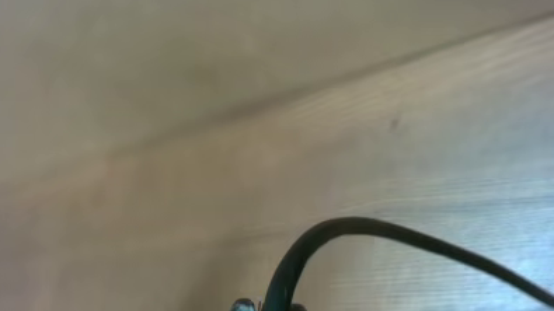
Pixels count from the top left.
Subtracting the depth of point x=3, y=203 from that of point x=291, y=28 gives -0.457 m.
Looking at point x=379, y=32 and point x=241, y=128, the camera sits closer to point x=379, y=32.
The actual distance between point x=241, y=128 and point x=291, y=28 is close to 0.188 m.
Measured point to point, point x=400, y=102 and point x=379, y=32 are 0.079 m apart.
